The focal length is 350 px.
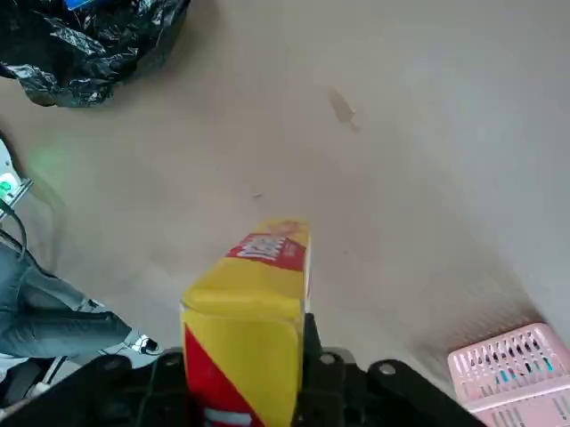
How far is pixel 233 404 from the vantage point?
8.9cm

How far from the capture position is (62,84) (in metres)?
0.443

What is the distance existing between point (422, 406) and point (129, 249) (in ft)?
2.328

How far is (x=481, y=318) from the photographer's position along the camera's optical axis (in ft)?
2.439

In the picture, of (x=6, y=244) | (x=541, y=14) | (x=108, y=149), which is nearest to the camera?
(x=541, y=14)

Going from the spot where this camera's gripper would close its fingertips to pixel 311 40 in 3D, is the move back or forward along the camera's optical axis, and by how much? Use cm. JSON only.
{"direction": "forward", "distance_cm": 30.3}

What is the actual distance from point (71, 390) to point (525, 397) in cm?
78.8

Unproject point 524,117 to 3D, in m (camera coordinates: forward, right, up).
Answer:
(0.497, 0.345, 0.146)

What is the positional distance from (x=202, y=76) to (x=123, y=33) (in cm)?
11.0

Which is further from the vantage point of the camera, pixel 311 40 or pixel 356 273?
pixel 356 273

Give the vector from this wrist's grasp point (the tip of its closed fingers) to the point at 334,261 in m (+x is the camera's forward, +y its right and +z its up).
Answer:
(0.523, 0.102, -0.033)

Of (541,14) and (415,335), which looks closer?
(541,14)

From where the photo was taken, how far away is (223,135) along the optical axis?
544 mm

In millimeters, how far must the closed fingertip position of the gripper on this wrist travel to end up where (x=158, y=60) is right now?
413

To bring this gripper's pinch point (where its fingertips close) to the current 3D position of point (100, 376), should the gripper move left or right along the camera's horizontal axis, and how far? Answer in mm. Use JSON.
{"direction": "left", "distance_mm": 45}

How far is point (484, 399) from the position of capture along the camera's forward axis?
2.190ft

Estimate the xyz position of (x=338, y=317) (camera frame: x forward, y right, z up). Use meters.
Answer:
(0.773, 0.117, -0.221)

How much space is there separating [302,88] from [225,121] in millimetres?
127

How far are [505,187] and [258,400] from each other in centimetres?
60.7

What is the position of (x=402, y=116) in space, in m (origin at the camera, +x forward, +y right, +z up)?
(0.509, 0.171, 0.150)

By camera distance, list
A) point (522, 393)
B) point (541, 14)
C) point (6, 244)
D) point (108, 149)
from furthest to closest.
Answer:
1. point (6, 244)
2. point (522, 393)
3. point (108, 149)
4. point (541, 14)

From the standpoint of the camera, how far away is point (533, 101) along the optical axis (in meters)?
0.483

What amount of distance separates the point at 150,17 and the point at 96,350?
137.9 centimetres

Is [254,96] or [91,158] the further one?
[91,158]

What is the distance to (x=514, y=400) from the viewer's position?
0.640m

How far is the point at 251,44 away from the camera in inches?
18.34

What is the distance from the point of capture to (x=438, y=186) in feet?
1.870
